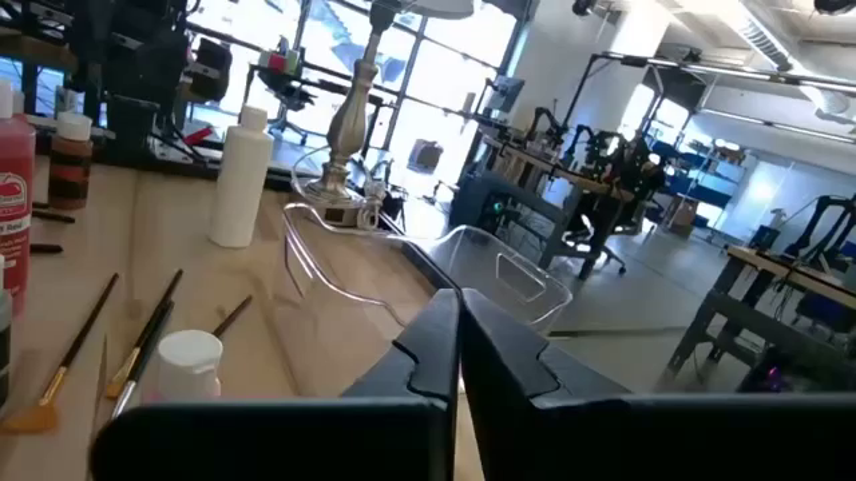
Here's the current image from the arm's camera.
wrist cam up-down from the gripper axis to the pink bottle at pixel (22, 166):
up by 0.3 cm
lateral gap from the gripper to the pink bottle at pixel (22, 166):
left by 26.6 cm
